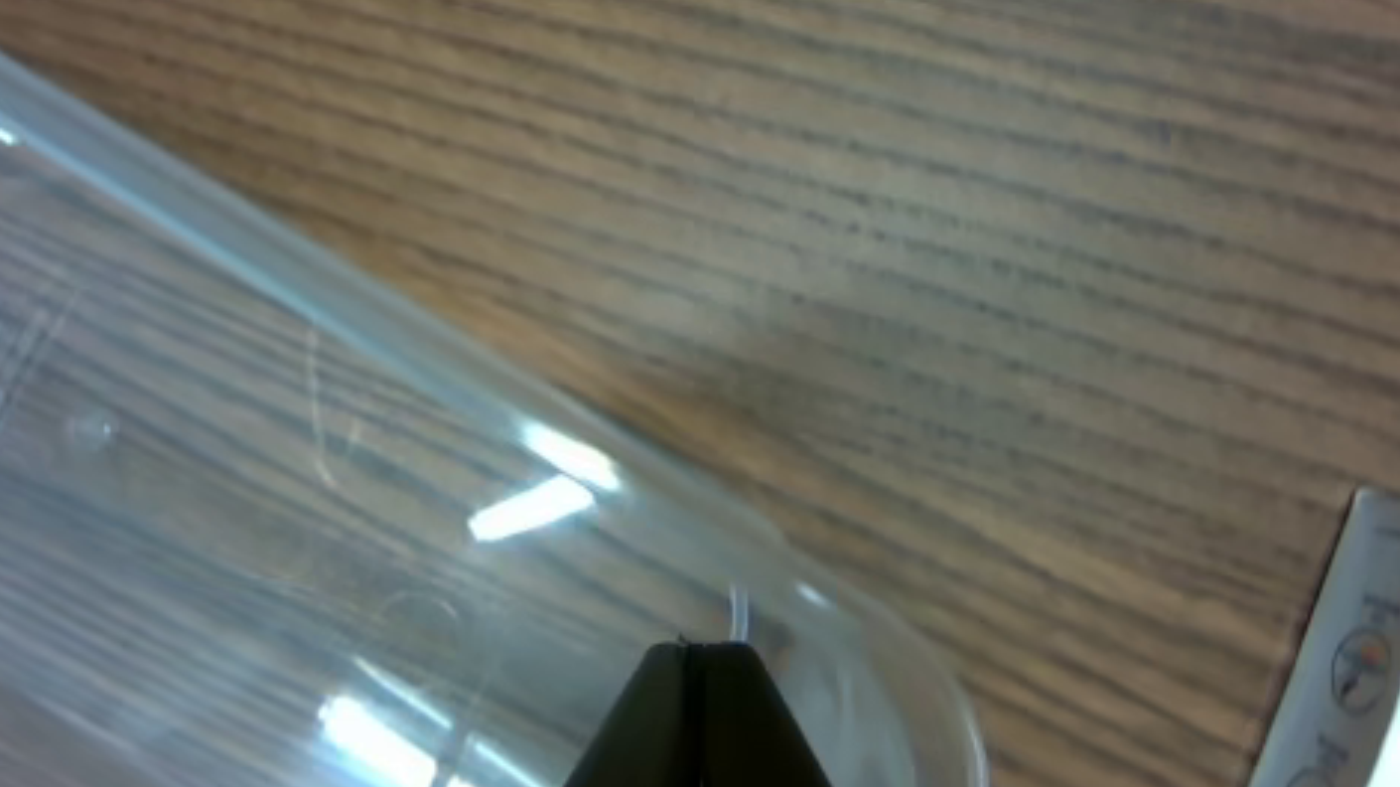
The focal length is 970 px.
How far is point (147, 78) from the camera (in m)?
0.212
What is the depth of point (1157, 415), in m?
0.189
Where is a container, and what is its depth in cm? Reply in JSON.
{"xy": [233, 511], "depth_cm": 20.5}
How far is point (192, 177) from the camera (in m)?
0.209
